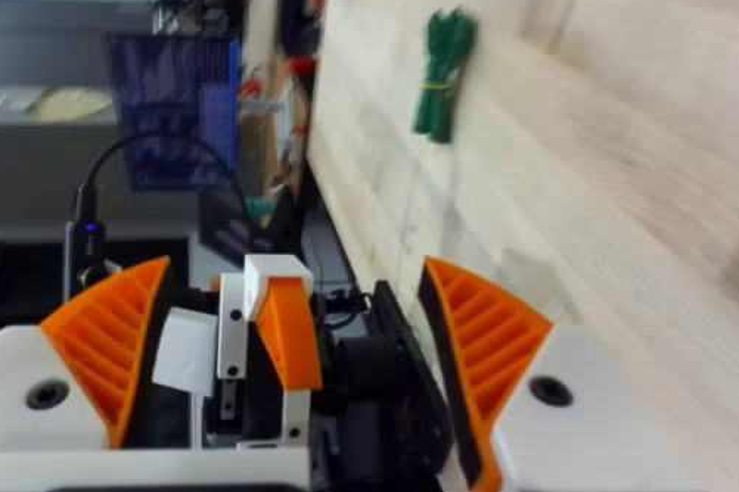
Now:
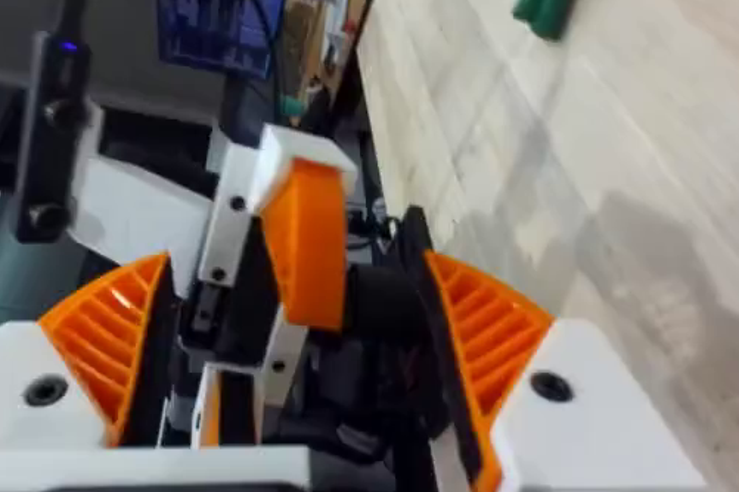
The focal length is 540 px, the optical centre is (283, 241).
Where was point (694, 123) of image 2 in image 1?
[537, 194]
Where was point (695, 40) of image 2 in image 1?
[524, 139]
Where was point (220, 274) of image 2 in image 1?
[234, 370]
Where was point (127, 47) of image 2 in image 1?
[98, 183]
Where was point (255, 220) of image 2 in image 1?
[251, 324]
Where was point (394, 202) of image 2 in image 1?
[365, 279]
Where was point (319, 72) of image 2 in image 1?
[278, 173]
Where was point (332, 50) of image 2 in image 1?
[286, 152]
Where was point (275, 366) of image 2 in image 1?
[291, 433]
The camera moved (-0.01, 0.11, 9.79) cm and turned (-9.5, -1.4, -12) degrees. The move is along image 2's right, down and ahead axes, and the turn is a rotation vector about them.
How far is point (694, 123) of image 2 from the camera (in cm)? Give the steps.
In image 1: (537, 194)
Lens distortion: small
Corrected for the turn = (537, 194) rotated by (9.5, 1.4, 12) degrees = (573, 159)
Shift in x = 573 - 694 = -121 px
Pixels from centre = 573 - 283 = 290 px
Depth = (focal length * move right - pixels from centre * move ahead) / shift = (540 * (-0.01) - 290 * 9.79) / (-121) = (-5.4 - 2839.1) / (-121) = -2844.5 / (-121) = 23.5 cm
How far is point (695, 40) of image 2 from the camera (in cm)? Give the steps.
In image 1: (524, 139)
Lens distortion: small
Corrected for the turn = (524, 139) rotated by (9.5, 1.4, 12) degrees = (576, 99)
Shift in x = 576 - 695 = -119 px
Pixels from centre = 576 - 283 = 293 px
Depth = (focal length * move right - pixels from centre * move ahead) / shift = (540 * (-0.01) - 293 * 9.79) / (-119) = (-5.4 - 2868.47) / (-119) = -2873.87 / (-119) = 24.2 cm
